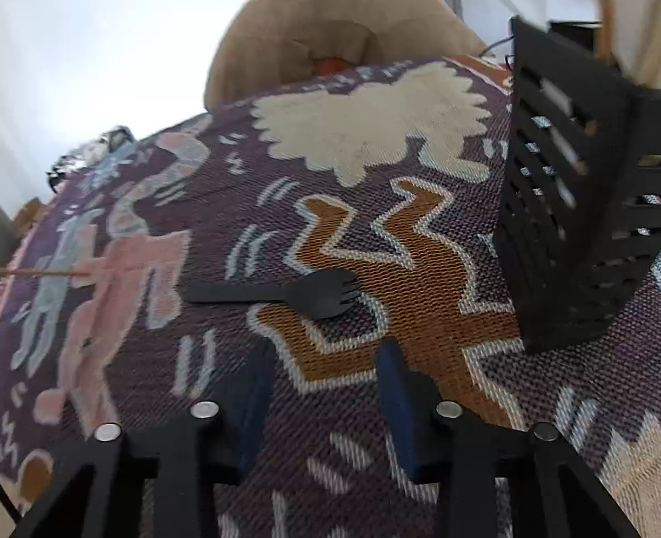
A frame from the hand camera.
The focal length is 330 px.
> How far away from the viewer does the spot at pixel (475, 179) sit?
Approximately 19.8 centimeters.
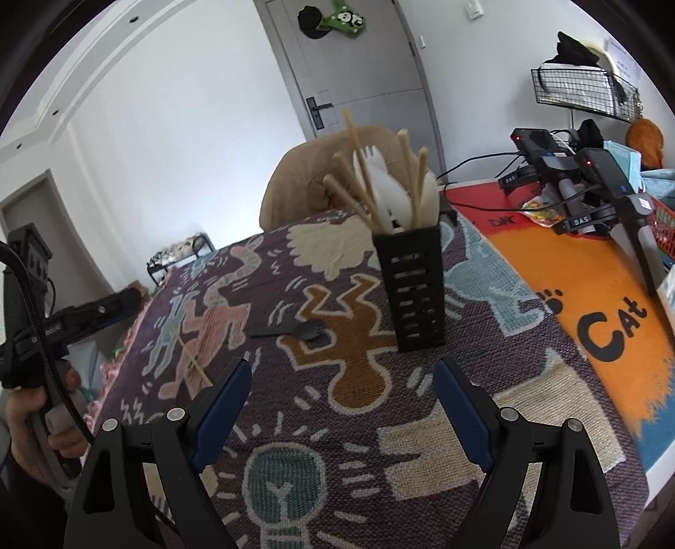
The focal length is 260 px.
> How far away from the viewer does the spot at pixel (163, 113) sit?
Approximately 117.2 centimeters.
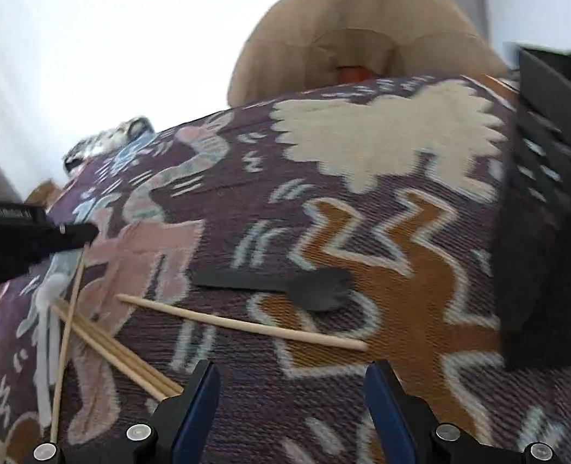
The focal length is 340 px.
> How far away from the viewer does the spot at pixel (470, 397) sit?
Approximately 11.3 centimeters.
